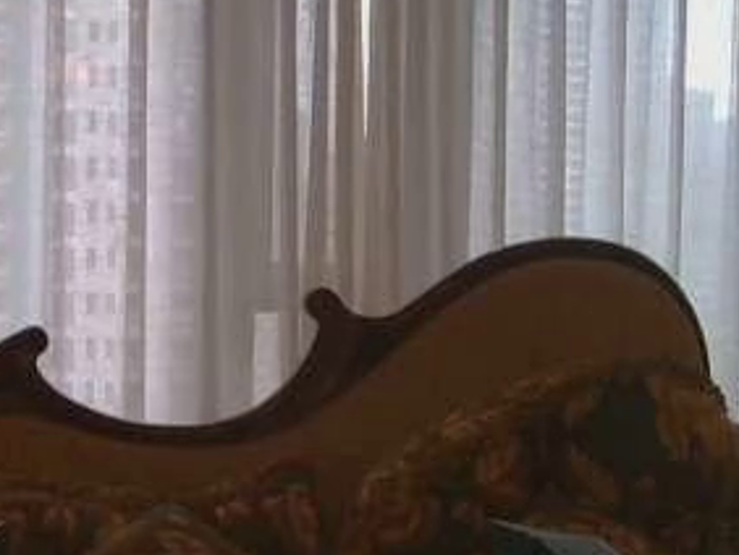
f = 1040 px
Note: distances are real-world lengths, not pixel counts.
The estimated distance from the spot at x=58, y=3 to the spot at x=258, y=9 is 0.48 m.
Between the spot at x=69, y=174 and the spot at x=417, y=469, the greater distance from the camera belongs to the spot at x=69, y=174.
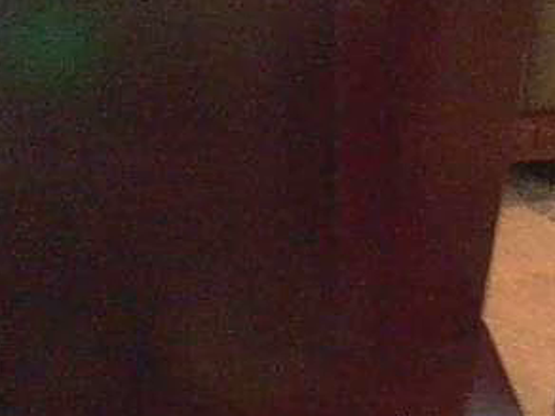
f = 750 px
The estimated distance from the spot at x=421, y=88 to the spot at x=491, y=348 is 0.34 m.
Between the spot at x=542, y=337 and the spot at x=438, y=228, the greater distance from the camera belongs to the spot at x=542, y=337.
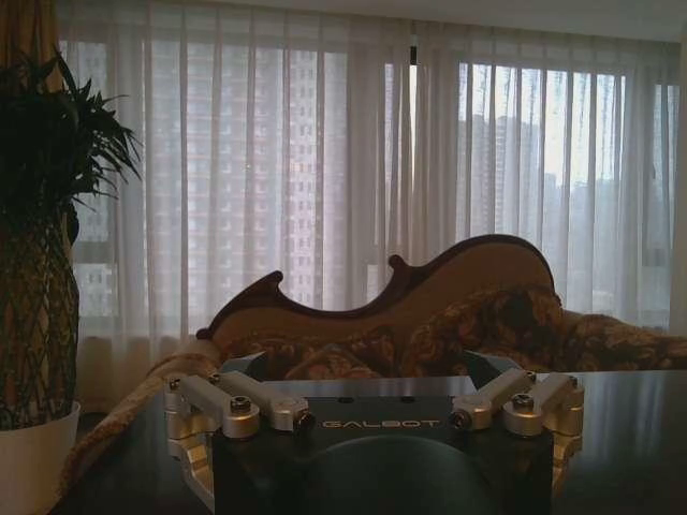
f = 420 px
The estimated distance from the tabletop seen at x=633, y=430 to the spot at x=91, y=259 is 2.57 m.
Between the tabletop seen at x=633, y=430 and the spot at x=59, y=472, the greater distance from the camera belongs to the spot at x=59, y=472.
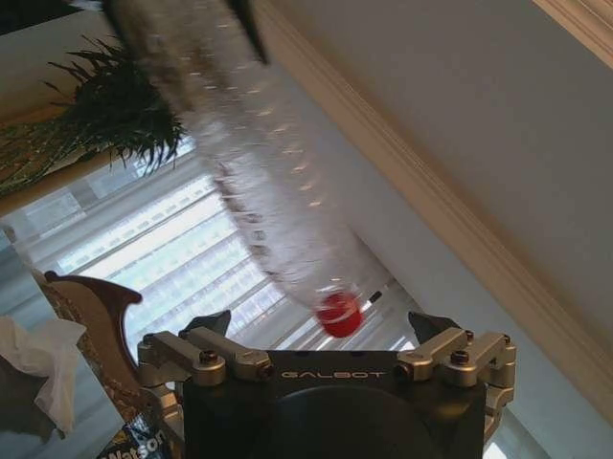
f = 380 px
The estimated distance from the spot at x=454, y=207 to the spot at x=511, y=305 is 0.53 m.
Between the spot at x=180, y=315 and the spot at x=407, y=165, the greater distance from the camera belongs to the spot at x=180, y=315.
